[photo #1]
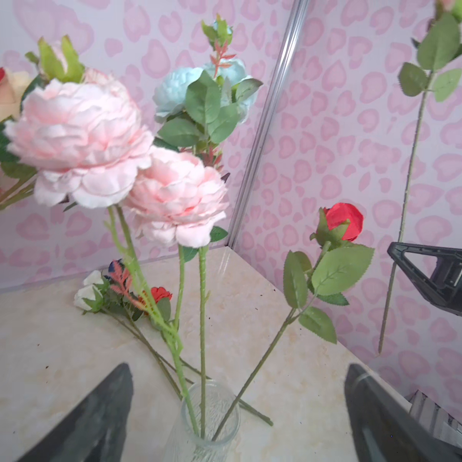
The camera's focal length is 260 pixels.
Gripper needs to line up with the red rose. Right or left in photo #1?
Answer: right
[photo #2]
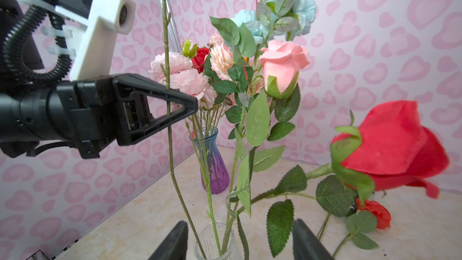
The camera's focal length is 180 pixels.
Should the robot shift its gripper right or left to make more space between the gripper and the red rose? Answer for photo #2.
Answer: left
